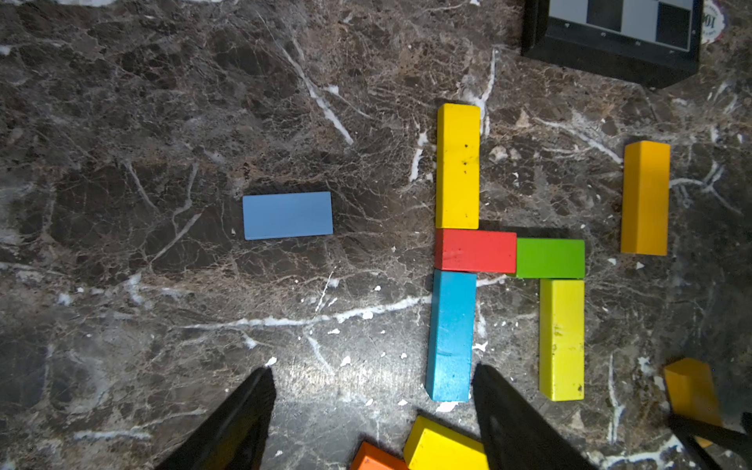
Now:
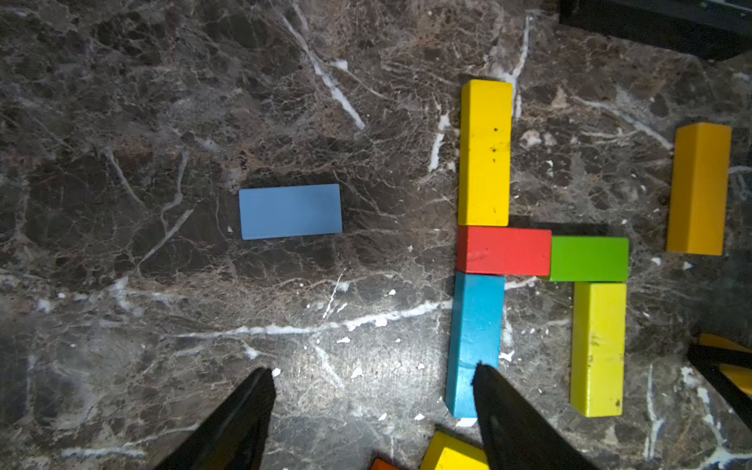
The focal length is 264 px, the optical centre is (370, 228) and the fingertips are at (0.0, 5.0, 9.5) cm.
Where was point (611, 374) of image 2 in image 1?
[573, 361]
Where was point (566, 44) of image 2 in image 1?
[527, 74]
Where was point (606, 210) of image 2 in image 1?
[566, 216]
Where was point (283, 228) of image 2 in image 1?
[281, 229]
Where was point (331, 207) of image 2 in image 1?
[323, 212]
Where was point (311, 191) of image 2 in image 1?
[305, 198]
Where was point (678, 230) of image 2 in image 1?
[628, 233]
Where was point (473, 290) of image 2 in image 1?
[448, 285]
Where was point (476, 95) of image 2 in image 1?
[448, 116]
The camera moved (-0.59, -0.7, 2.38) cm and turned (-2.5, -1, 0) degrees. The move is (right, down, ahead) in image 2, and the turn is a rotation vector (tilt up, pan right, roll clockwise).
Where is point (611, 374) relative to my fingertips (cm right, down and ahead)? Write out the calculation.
Match in image 1: (573, 361)
Lens distortion: small
Corrected for the turn = (573, 361) rotated by (2.5, 1, 0) degrees = (576, 349)
Parallax in x = 576 − 611 = -35 px
Pixels from centre = 576 − 370 = 206 px
Depth = (focal length × move right − pixels from centre × move ahead) ÷ parallax = (264 × (-0.59) − 206 × 2.38) ÷ (-35) = (-155.76 − 490.28) ÷ (-35) = -646.04 ÷ (-35) = 18.5 cm
Right of the camera ≈ 17.0 cm
Down from the camera ≈ 9.6 cm
From the fingertips = (right, down, depth) − fingertips = (17.0, 9.6, 18.5) − (0.0, 5.0, 9.5) = (17.0, 4.6, 9.0) cm
Between the fingers? no
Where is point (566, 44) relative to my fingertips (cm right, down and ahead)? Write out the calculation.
Match in image 1: (527, 74)
Lens distortion: small
Corrected for the turn = (527, 74) rotated by (2.5, 1, 0) degrees = (538, 56)
Parallax in x = 538 − 566 = -28 px
Pixels from centre = 538 − 370 = 168 px
Depth = (focal length × move right − pixels from centre × move ahead) ÷ parallax = (264 × (-0.59) − 168 × 2.38) ÷ (-28) = (-155.76 − 399.84) ÷ (-28) = -555.6 ÷ (-28) = 19.8 cm
Right of the camera ≈ 14.8 cm
Down from the camera ≈ -12.9 cm
From the fingertips = (right, down, depth) − fingertips = (14.8, -12.9, 19.8) − (0.0, 5.0, 9.5) = (14.8, -17.9, 10.3) cm
Between the fingers? no
